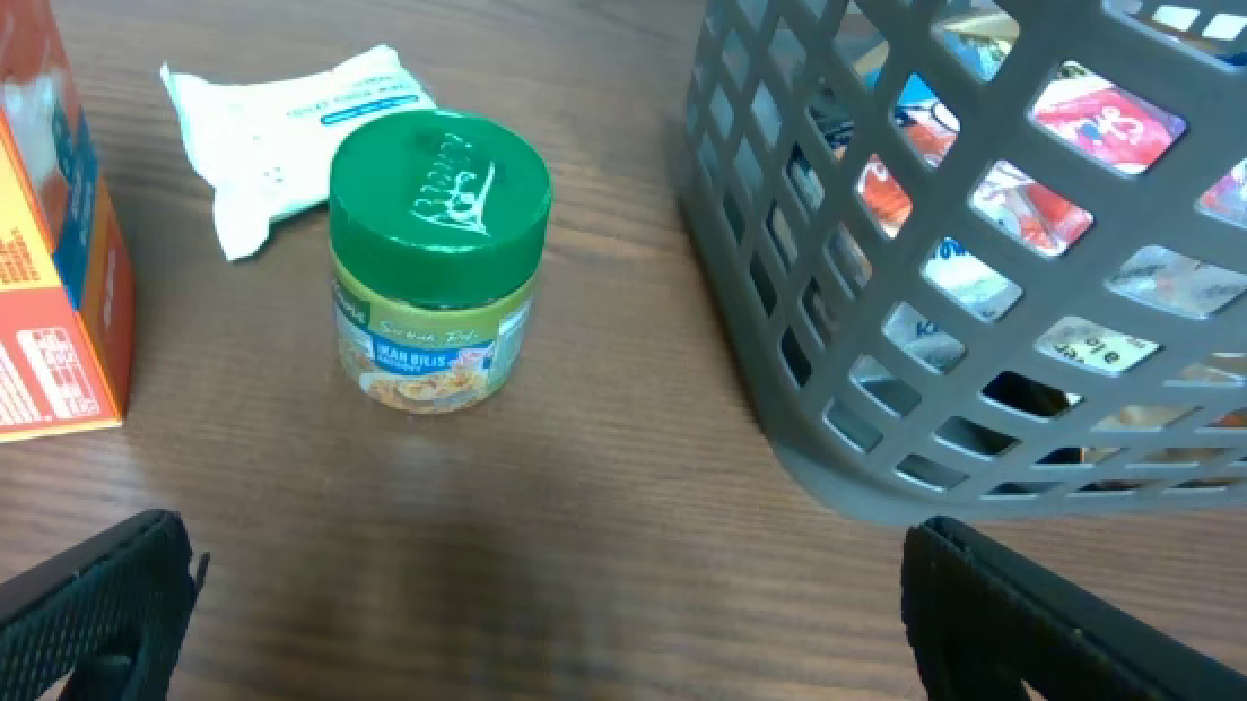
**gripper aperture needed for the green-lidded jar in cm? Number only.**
6.0

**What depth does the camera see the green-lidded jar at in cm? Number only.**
21.5

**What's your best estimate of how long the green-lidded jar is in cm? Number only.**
9.9

